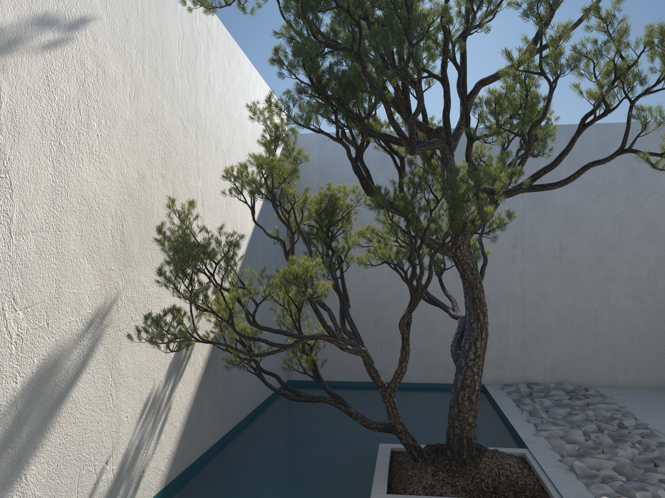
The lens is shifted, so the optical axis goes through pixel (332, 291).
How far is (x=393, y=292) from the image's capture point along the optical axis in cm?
628

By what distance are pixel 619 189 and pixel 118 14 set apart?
5158 millimetres

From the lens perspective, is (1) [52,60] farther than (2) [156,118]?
No

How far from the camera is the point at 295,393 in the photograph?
3.59 meters

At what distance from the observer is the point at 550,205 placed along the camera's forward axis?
6049 mm

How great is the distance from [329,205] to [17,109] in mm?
2135

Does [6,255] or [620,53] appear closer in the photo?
[6,255]

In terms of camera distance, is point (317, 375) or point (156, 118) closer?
point (156, 118)

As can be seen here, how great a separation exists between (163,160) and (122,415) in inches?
54.6

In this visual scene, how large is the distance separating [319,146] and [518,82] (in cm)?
395

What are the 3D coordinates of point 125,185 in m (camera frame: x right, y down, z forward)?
(-0.99, -0.50, 2.73)

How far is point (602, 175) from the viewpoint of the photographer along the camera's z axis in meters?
5.97

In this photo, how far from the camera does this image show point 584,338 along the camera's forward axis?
19.8 feet

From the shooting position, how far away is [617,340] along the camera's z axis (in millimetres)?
5995

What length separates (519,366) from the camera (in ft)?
20.1

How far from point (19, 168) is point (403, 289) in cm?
469

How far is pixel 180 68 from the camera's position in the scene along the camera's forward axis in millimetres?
3397

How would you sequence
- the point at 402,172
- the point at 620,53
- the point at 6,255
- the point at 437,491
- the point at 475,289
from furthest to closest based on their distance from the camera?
the point at 475,289 → the point at 437,491 → the point at 402,172 → the point at 620,53 → the point at 6,255

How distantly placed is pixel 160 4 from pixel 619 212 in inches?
193

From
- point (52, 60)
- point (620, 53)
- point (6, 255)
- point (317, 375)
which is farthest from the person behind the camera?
point (317, 375)

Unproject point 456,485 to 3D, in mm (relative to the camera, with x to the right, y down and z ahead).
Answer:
(677, 1062, 3127)

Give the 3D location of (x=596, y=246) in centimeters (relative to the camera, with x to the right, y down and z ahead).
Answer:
(276, -47, 600)

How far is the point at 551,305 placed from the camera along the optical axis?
607 centimetres
